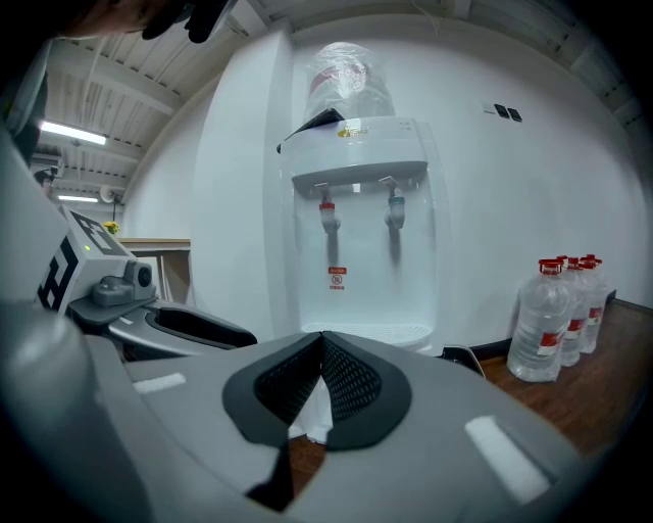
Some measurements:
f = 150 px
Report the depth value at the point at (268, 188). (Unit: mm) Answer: 541
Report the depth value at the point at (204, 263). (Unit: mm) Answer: 616
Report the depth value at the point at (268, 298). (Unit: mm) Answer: 523
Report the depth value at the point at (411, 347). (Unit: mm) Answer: 218
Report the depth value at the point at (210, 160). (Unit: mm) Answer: 594
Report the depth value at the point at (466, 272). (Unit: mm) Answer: 510
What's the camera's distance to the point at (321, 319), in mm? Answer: 296
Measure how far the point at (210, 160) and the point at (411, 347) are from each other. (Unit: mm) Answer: 1045
